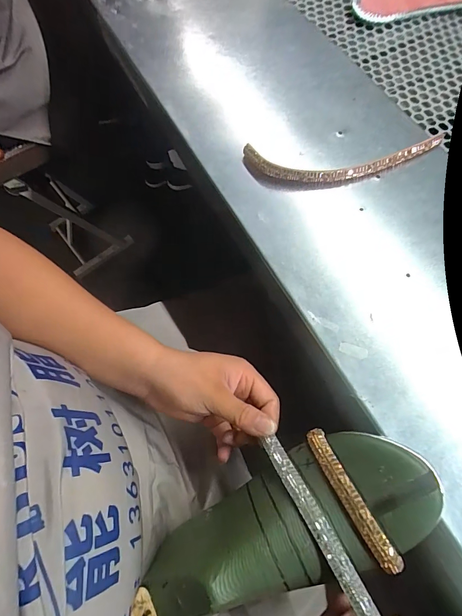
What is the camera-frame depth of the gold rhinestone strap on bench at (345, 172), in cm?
34.8
